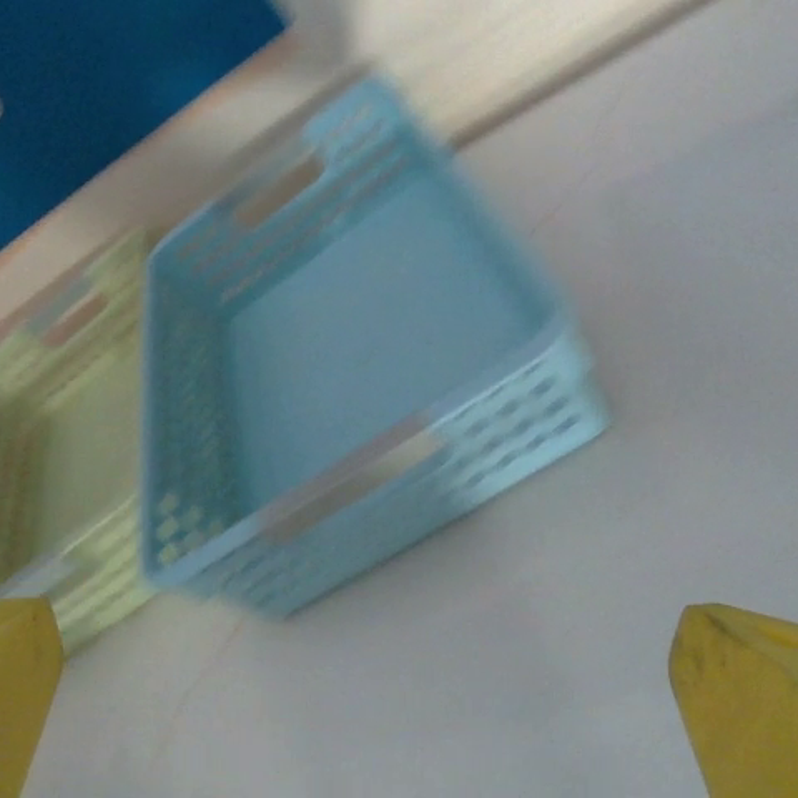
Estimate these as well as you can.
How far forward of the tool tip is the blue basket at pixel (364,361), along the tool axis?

About 0.30 metres

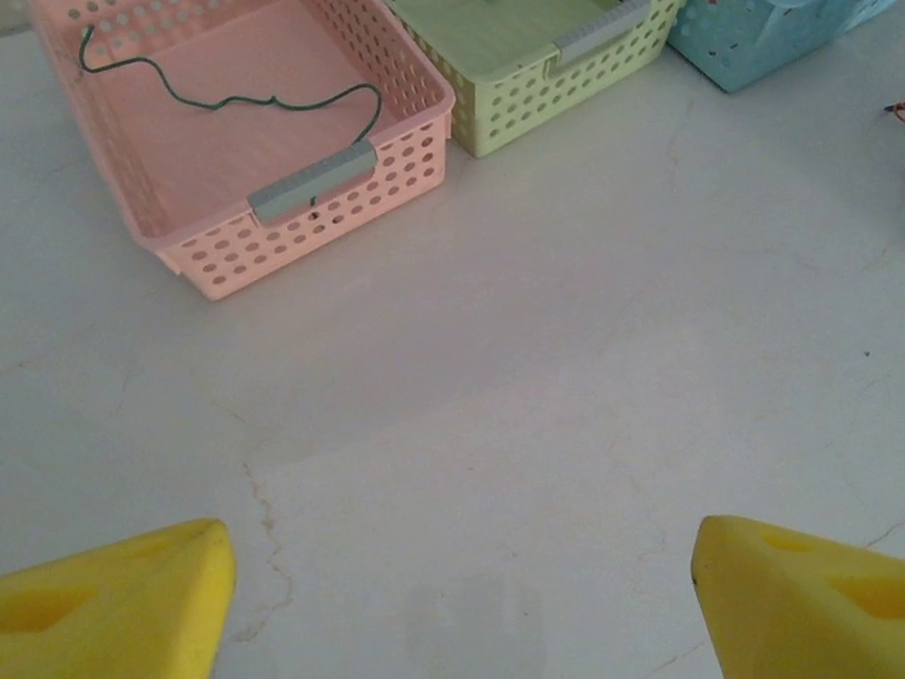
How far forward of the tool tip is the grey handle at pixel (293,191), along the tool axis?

About 0.25 metres

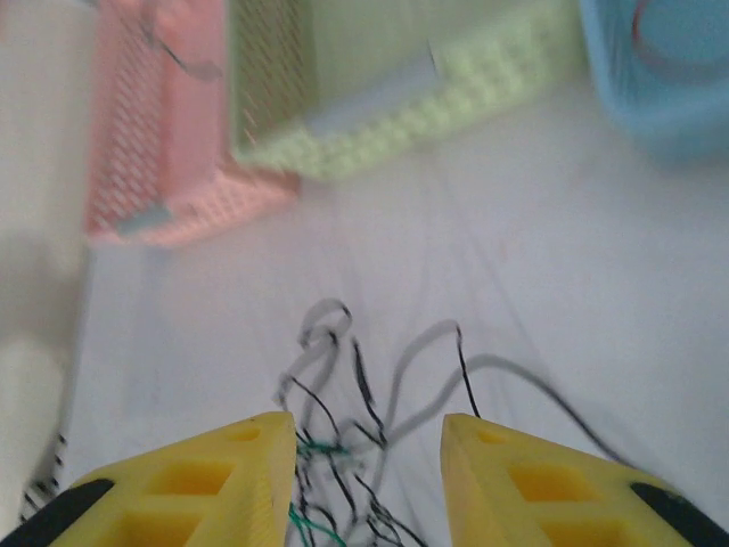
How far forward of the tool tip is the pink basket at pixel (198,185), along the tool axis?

About 0.23 metres

